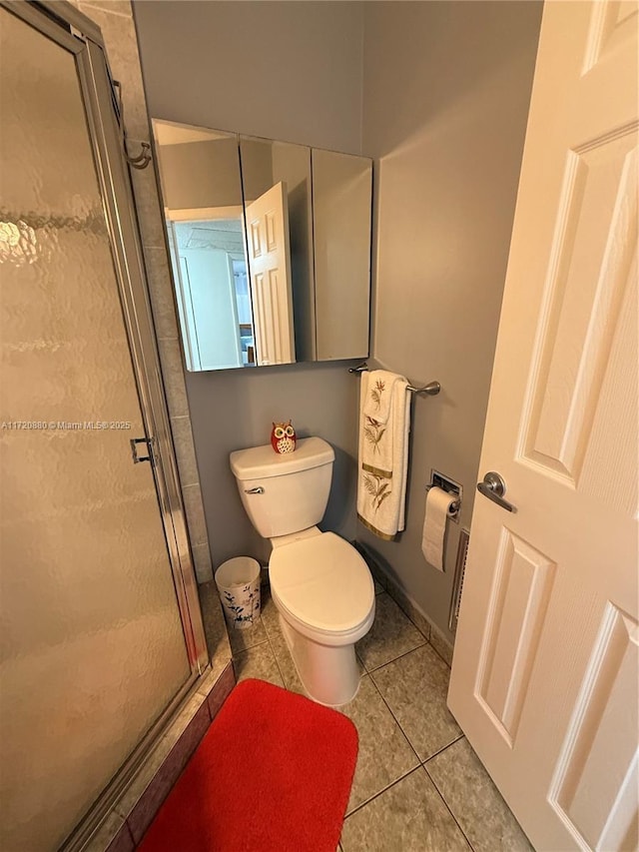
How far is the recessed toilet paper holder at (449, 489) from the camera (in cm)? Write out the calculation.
Edges: (430, 470), (460, 508)
True size ~ 16.6 cm
Size in pixels = sqrt((460 - 430)**2 + (508 - 470)**2) = 48 px
Focal length ~ 350 px
Depth = focal length * true size / size in pixels = 350 * 16.6 / 48 = 121.0 cm
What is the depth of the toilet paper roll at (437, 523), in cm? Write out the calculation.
Edges: (445, 491), (428, 563)
True size ~ 26.2 cm
Size in pixels = sqrt((445 - 428)**2 + (563 - 491)**2) = 74 px
Depth = focal length * true size / size in pixels = 350 * 26.2 / 74 = 123.9 cm
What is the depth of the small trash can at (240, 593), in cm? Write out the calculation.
Edges: (238, 556), (238, 629)
True size ~ 32.4 cm
Size in pixels = 629 - 556 = 73 px
Depth = focal length * true size / size in pixels = 350 * 32.4 / 73 = 155.3 cm
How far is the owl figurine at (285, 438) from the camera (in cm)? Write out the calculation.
Edges: (283, 422), (283, 454)
True size ~ 13.5 cm
Size in pixels = 454 - 422 = 32 px
Depth = focal length * true size / size in pixels = 350 * 13.5 / 32 = 147.7 cm
